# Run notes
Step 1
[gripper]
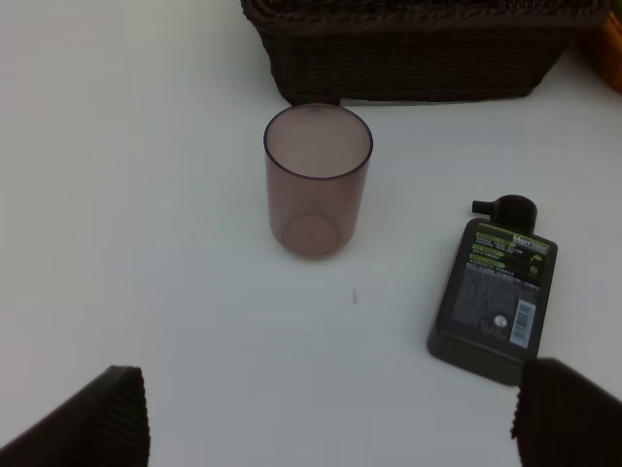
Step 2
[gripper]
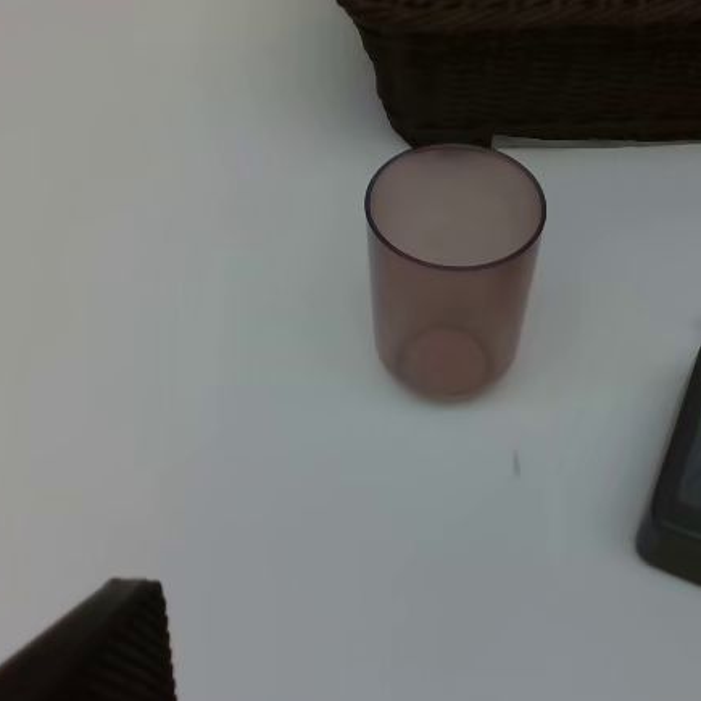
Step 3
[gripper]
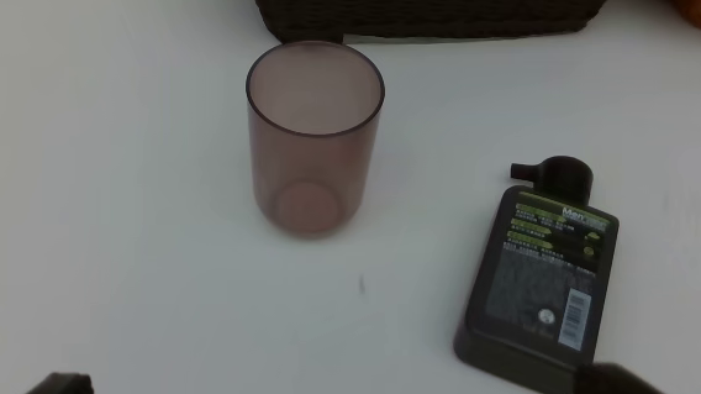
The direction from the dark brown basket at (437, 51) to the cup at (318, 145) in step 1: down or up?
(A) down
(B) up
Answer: A
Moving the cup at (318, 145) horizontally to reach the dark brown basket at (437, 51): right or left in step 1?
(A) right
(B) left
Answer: A
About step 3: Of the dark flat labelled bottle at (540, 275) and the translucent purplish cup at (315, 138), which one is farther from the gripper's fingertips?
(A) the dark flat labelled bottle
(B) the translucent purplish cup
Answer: A
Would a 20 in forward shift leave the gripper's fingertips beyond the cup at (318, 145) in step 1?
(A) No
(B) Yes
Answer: B
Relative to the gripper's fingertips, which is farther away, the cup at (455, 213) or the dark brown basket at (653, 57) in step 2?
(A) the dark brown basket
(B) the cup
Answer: A
